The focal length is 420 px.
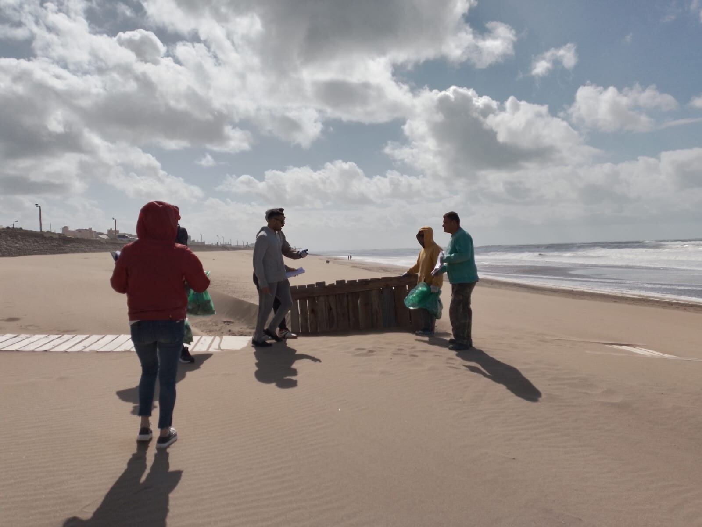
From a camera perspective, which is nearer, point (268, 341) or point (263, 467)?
point (263, 467)

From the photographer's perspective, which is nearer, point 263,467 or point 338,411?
point 263,467

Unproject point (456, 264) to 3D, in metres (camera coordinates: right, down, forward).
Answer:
(1.55, 0.01, 6.22)

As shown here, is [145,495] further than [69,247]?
No

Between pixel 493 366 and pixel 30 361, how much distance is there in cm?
633

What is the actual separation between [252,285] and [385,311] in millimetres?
8163

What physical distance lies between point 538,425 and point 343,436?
185 centimetres

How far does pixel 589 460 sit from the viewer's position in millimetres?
3385

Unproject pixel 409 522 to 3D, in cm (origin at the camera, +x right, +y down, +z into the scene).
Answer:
(35, 155, 255)

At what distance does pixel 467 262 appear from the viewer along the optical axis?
6.22 meters

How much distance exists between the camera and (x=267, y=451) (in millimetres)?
3389

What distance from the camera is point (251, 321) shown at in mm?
10164

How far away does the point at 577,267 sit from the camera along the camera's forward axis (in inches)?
1287

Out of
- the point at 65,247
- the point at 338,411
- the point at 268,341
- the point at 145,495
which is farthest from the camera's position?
the point at 65,247

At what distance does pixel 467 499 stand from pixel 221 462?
1787 millimetres

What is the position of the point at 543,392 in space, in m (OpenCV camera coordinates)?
(2.19, 1.47, 4.81)

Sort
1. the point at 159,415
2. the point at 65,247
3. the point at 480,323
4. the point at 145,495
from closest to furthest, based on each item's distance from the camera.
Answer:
the point at 145,495
the point at 159,415
the point at 480,323
the point at 65,247

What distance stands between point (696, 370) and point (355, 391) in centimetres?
509

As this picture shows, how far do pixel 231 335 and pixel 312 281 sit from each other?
9.57 meters

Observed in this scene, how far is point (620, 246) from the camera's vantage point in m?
64.1

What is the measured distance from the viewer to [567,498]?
2.85m

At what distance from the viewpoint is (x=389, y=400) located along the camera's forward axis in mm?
4418

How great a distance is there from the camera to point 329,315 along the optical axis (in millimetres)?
7922
